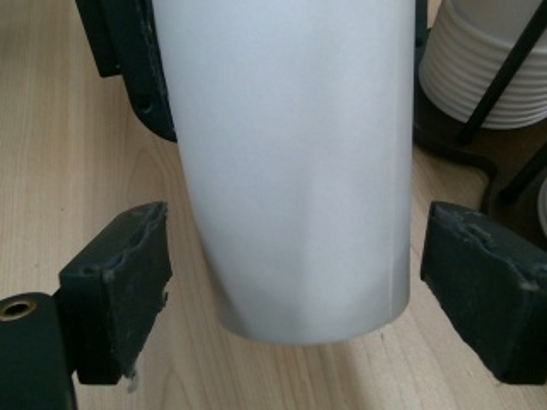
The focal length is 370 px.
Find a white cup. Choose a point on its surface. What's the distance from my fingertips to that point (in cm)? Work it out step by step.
Where the fingertips would meet: at (295, 226), depth ≈ 11.2 cm
White cup: at (288, 70), depth ≈ 7.9 cm
Forward = object depth − fingertip depth = 7.9 − 11.2 = -3.3 cm
Right of the fingertips ≈ -0.4 cm
Down from the fingertips ≈ -3.5 cm
Distance = √(forward² + right² + down²) = √((-3.3)² + (-0.4)² + (-3.5)²) = 4.8 cm
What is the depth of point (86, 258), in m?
0.07
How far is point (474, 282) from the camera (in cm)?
7.6
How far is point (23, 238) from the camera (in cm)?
20.5
